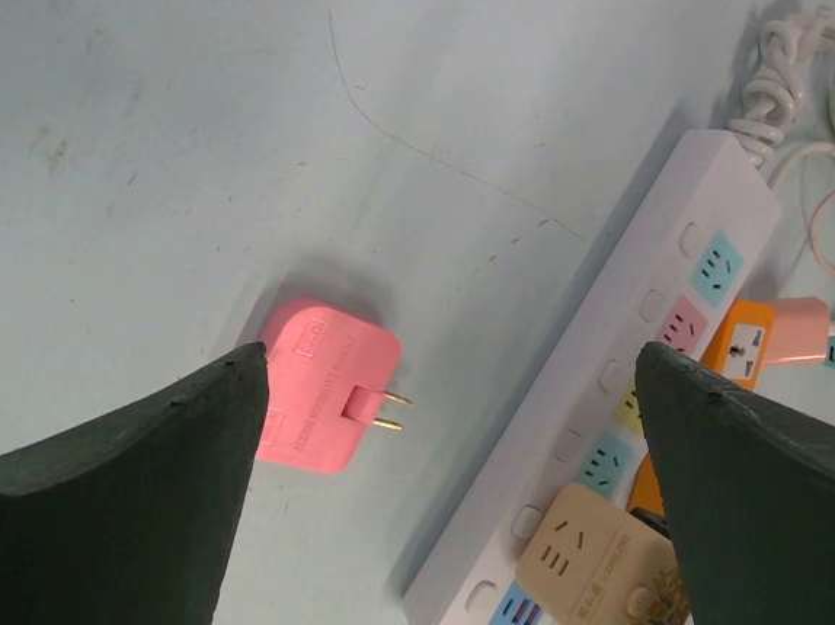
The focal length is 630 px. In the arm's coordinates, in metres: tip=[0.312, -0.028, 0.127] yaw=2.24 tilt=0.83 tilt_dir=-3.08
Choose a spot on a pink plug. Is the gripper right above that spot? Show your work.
Pink plug: at (323, 387)
Spot straight below the gripper: (292, 269)
Error right in the image: about 0.005 m
Error up in the image: about -0.046 m
Image right, in the arm's axes = (cos(yaw), sin(yaw)) = (cos(2.24), sin(2.24)) = (-0.620, 0.784)
Image up, in the arm's axes = (-sin(yaw), cos(yaw)) = (-0.784, -0.620)
Move = error right * image right + error up * image up = 0.005 * (-0.620, 0.784) + (-0.046) * (-0.784, -0.620) = (0.033, 0.032) m
Goal = tip + move = (0.312, -0.028) + (0.033, 0.032) = (0.345, 0.004) m
Distance to move = sqrt(0.033^2 + 0.032^2) = 0.046 m
Lined up (within 0.02 m)? 0.046 >= 0.02, so no
